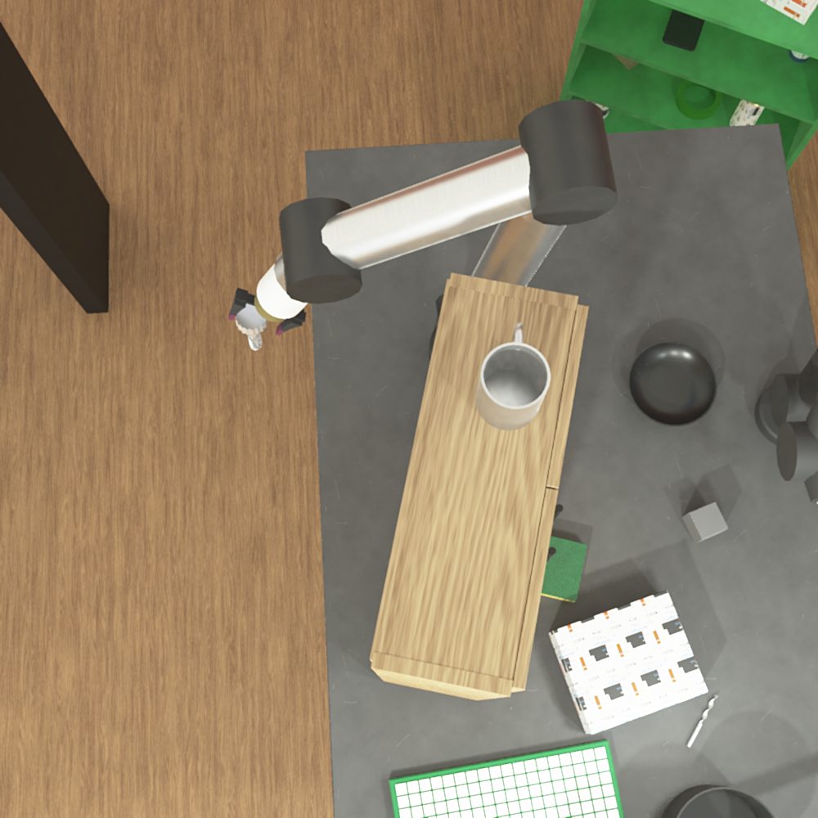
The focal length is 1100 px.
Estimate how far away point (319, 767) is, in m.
2.593
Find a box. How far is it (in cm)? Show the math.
Location: (627, 662)
Opposite edges: (568, 684), (687, 640)
Span in pixels = sqrt((687 - 568)**2 + (684 - 640)**2) = 127 px
Actual span ~ 20.4 cm
Depth = focal length * actual span / span in pixels = 1100 * 20.4 / 127 = 176.7 cm
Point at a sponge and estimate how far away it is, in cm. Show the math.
Location: (564, 569)
Opposite edges: (557, 598), (568, 540)
Span in pixels = sqrt((568 - 557)**2 + (598 - 540)**2) = 59 px
Actual span ~ 9.8 cm
Depth = focal length * actual span / span in pixels = 1100 * 9.8 / 59 = 182.7 cm
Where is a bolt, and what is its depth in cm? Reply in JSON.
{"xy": [251, 325], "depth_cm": 165.1}
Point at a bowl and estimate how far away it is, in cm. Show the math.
Location: (672, 384)
Opposite edges: (627, 384), (716, 384)
Span in pixels = 716 - 627 = 89 px
Actual span ~ 15.4 cm
Depth = focal length * actual span / span in pixels = 1100 * 15.4 / 89 = 190.3 cm
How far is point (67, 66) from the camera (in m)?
3.088
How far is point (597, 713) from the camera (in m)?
1.724
